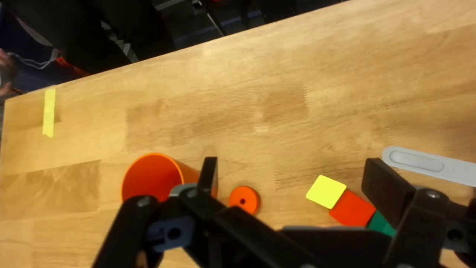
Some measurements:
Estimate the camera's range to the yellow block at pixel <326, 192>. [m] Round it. 0.28
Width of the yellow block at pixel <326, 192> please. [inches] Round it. 1
